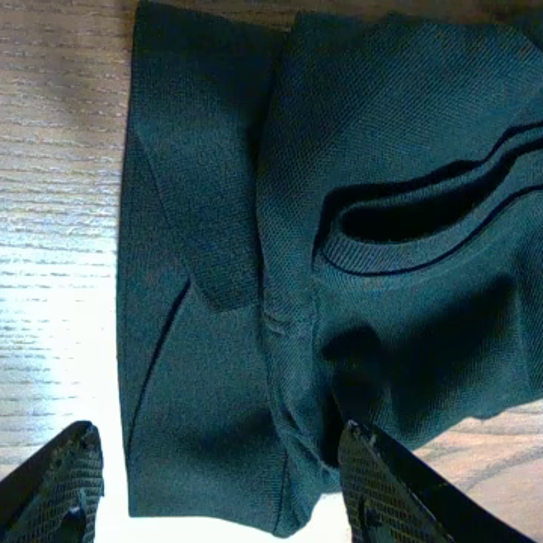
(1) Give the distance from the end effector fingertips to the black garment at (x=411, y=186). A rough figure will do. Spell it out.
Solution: four inches
